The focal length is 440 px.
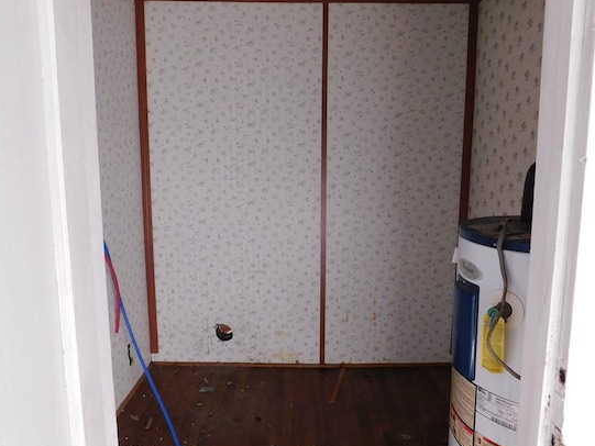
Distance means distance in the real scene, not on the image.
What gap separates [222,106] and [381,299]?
1521 millimetres

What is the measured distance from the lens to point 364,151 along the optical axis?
2633 mm

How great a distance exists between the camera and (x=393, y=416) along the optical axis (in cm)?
229

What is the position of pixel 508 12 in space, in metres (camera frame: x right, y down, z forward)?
(1.03, -1.03, 2.16)

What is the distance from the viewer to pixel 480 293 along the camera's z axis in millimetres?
1163

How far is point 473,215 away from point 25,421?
2.50 meters

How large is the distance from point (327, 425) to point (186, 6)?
2.41 metres

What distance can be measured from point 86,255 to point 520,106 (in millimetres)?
2031

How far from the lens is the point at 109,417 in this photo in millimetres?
746

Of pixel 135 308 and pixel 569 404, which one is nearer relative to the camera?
pixel 569 404

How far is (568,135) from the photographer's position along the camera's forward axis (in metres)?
0.56

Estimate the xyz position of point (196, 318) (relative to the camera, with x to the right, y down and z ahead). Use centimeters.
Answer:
(-64, 60, 280)

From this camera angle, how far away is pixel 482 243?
115 centimetres

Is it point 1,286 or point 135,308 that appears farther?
point 135,308

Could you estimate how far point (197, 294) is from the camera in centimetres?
278

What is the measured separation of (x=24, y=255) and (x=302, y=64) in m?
2.30

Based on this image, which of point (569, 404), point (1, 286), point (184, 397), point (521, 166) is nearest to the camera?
point (1, 286)

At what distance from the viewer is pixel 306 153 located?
265 cm

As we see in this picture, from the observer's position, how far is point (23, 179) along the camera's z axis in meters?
0.53

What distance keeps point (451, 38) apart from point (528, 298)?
2.29m

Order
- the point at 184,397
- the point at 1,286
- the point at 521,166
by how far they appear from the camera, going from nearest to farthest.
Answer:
the point at 1,286 → the point at 521,166 → the point at 184,397

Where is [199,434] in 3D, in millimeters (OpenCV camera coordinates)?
(-471, 1021, 2140)
